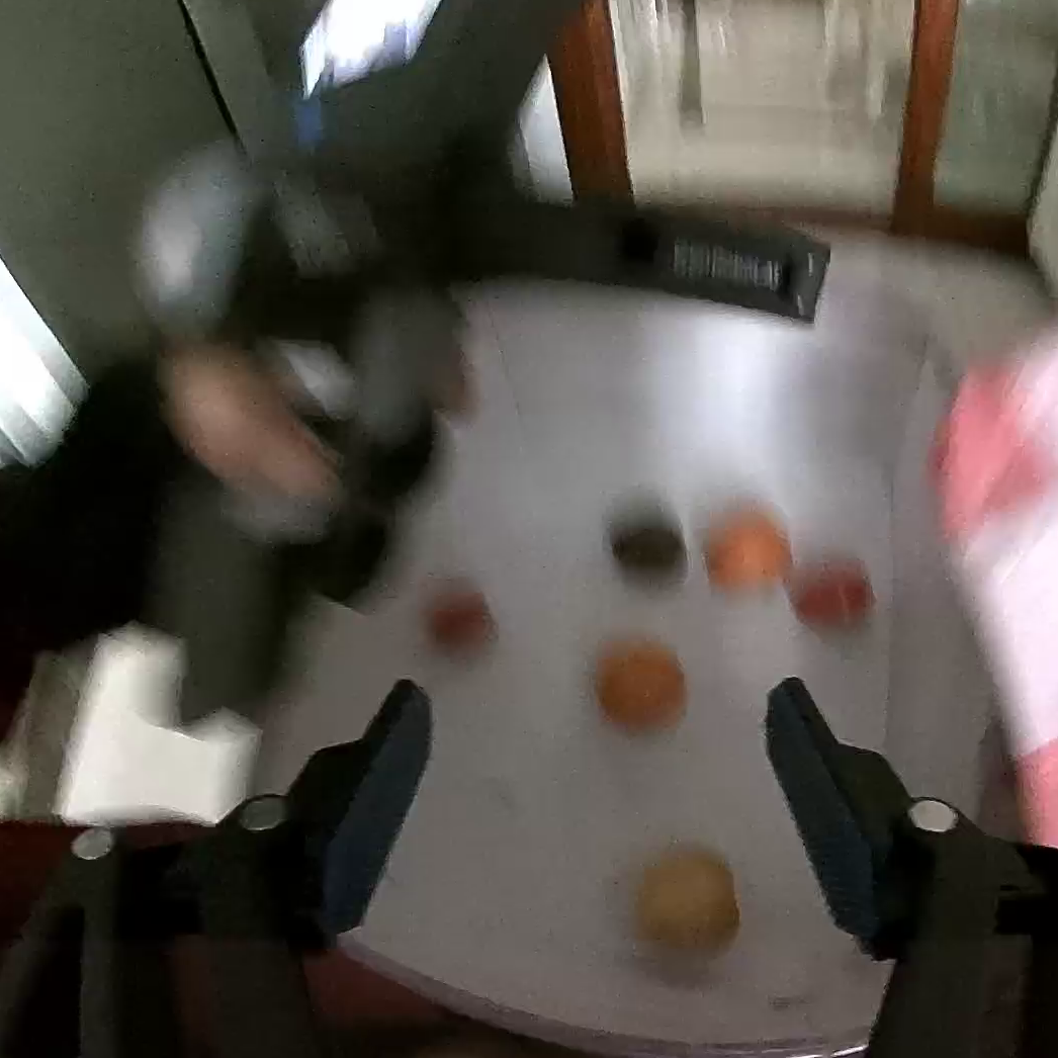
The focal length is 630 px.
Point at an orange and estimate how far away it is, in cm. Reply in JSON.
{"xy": [745, 551], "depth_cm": 34.0}
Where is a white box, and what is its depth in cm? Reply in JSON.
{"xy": [145, 733], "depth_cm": 31.5}
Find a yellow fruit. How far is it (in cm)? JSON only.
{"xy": [686, 901], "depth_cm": 24.5}
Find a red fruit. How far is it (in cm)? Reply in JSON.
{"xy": [832, 594], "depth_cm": 31.6}
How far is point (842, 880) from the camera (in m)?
0.07
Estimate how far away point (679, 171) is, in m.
1.47
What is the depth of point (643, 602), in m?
0.34
